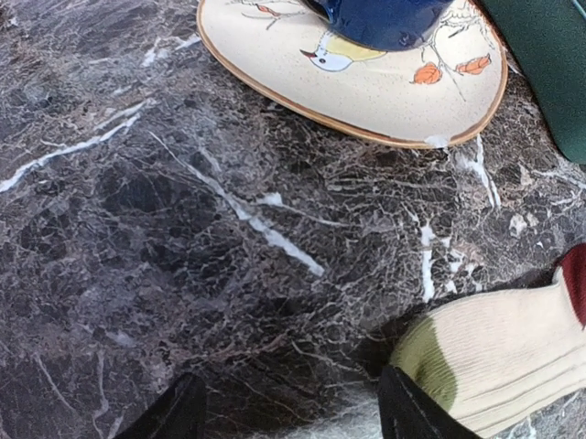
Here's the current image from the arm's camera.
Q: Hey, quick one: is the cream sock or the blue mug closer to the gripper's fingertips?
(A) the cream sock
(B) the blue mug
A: A
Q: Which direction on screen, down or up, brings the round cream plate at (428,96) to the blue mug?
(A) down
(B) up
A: B
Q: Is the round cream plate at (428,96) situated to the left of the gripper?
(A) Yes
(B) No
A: B
